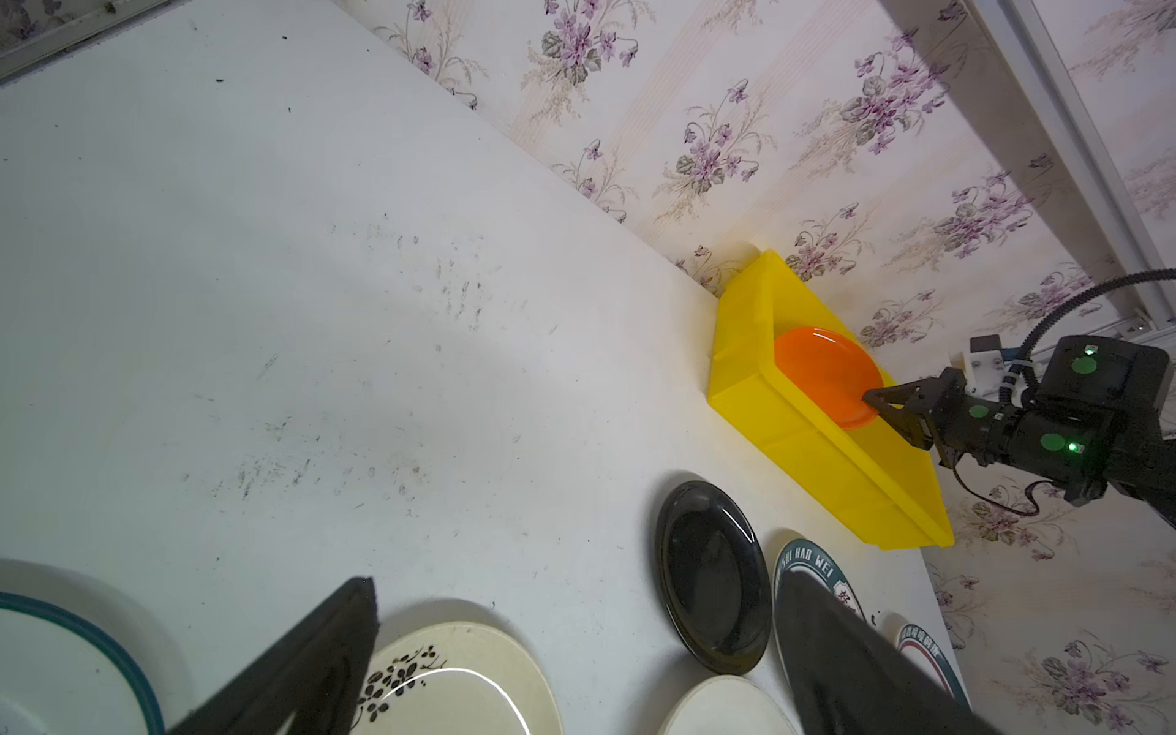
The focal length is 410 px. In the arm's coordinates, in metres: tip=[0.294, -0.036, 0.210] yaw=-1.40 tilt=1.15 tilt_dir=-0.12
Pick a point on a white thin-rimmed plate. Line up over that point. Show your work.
White thin-rimmed plate: pixel (455, 680)
Going straight down, the gripper lands at: (381, 642)
Offset right in the picture ≈ 0.044 m
Offset up in the picture ≈ -0.017 m
Picture right, in the arm's axes = (cos(yaw), sin(yaw)) = (cos(-1.40), sin(-1.40)) = (0.170, -0.985)
Picture up, in the arm's axes = (-sin(yaw), cos(yaw)) = (0.985, 0.170)
Move = offset right × picture right + offset up × picture up = 0.044 × (0.170, -0.985) + (-0.017) × (0.985, 0.170) = (-0.009, -0.046) m
Goal = tip + move = (0.294, -0.036) + (-0.009, -0.046) = (0.285, -0.082) m
Distance to move = √((-0.009)² + (-0.046)²) = 0.047 m
Lined up before moving (within 0.02 m)? 0.047 ≥ 0.02, so no
